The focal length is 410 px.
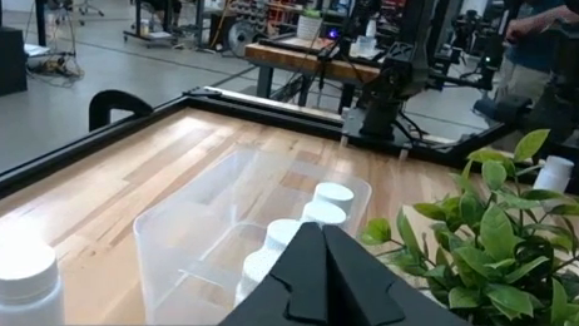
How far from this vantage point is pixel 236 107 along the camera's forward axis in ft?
2.617

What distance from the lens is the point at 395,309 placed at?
63mm

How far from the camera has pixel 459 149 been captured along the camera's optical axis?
2.365 feet

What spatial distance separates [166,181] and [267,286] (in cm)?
45.6

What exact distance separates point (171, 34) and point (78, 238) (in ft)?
15.803

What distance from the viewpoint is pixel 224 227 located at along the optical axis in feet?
1.387

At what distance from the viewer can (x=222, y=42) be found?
4.592 m

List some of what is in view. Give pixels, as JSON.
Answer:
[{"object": "person", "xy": [557, 1]}]

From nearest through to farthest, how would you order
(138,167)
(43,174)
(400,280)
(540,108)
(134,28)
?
(400,280), (43,174), (138,167), (540,108), (134,28)

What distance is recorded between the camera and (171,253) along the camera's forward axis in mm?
289

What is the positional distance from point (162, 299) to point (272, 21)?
4.165m

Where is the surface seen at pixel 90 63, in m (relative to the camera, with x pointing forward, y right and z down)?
(3.963, -1.936, -0.968)

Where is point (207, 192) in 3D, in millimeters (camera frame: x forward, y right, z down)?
(385, -78, 28)

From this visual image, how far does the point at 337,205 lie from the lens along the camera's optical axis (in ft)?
1.171

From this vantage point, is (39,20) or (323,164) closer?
(323,164)

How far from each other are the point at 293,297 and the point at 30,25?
5103 mm

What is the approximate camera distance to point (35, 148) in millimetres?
2456

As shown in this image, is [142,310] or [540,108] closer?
[142,310]
